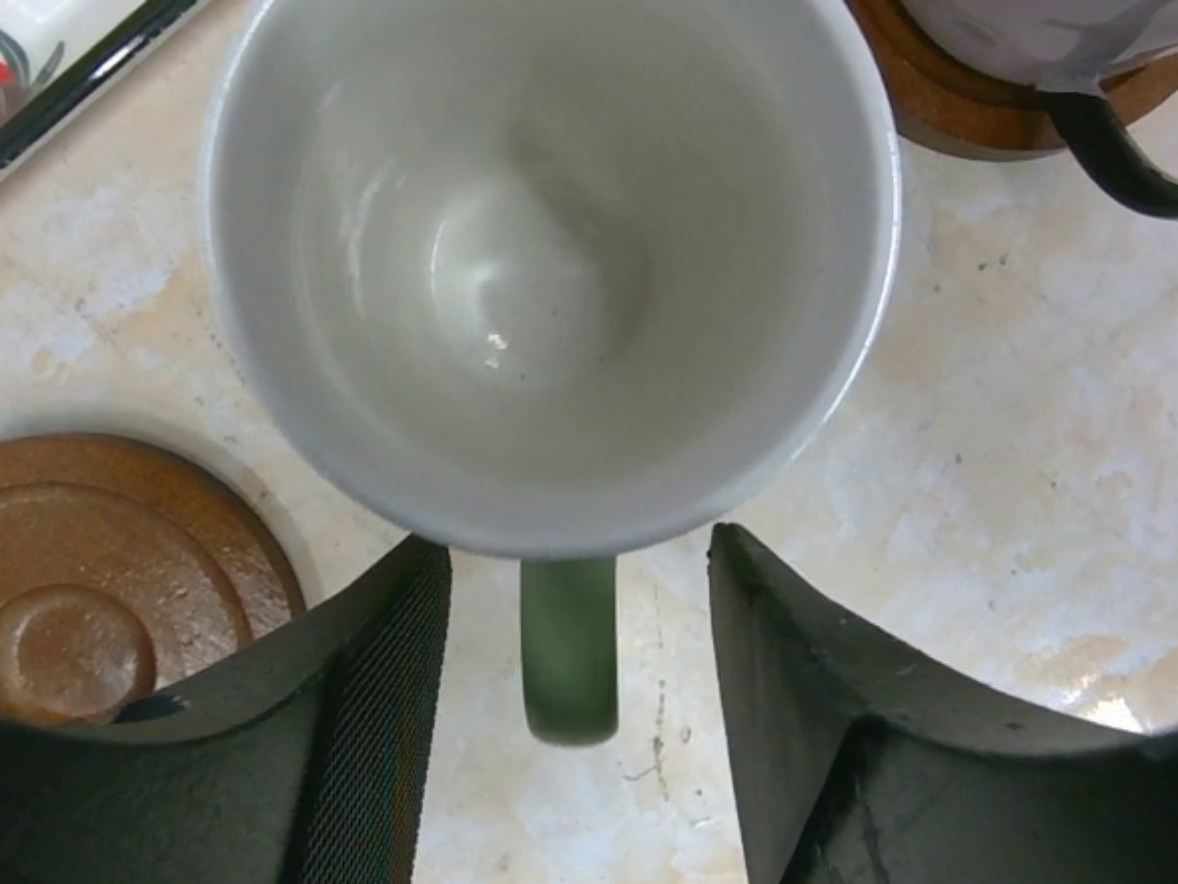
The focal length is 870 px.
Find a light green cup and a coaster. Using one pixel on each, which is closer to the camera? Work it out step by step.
Light green cup: pixel (549, 203), depth ≈ 13.0 cm
Coaster: pixel (67, 572), depth ≈ 20.0 cm
Comparison: 13.0 < 20.0
Closer: light green cup
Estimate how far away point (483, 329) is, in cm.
12.9
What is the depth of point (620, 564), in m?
0.217
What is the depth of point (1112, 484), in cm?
22.2
